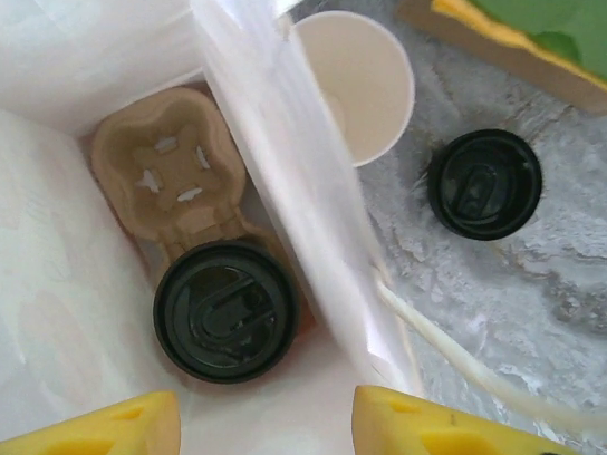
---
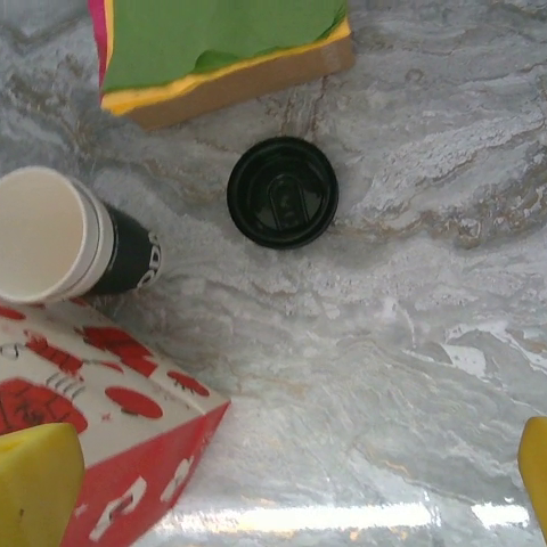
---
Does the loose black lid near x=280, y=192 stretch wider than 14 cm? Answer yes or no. no
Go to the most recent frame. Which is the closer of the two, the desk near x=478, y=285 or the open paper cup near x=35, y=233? the open paper cup
